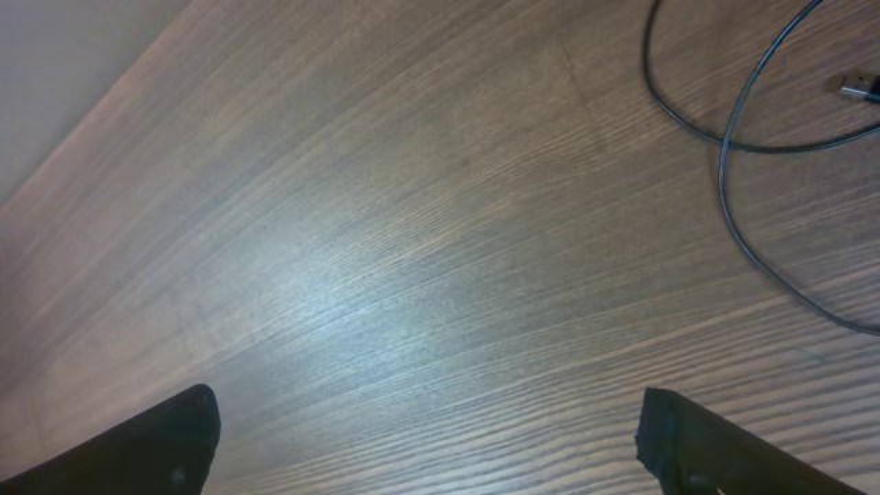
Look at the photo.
Q: What is the forward (approach-axis) distance from the jaw tips to the small USB plug? A rough figure will do. Spell it out.
A: twenty centimetres
Q: The small USB plug left of the gripper? Return a boolean.
A: false
Q: In the wrist camera's image, what's the vertical gap between the small USB plug and the gripper's pointing direction? A rough figure will do. Spell it out.
A: up: five centimetres
